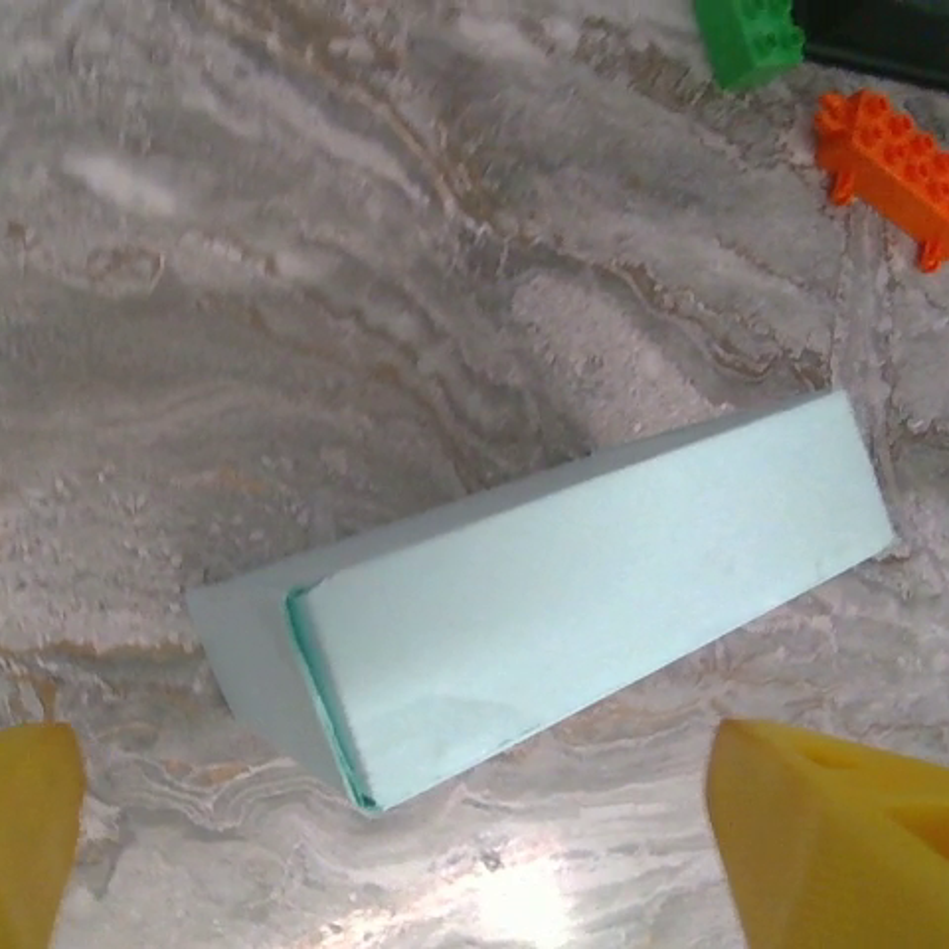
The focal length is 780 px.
Q1. Which side of the green brick at column 752, row 38 do I nudge, left or right, so it ends up farther from the middle of the image?
A1. Left.

Q2. From the camera's view, which way should the gripper move to reach the orange toy brick at column 878, row 159: right or left?
A2. Right.

Q3. Which half of the photo could be discarded by mistake without losing the green brick at column 752, row 38, left or right?
A3. Left.

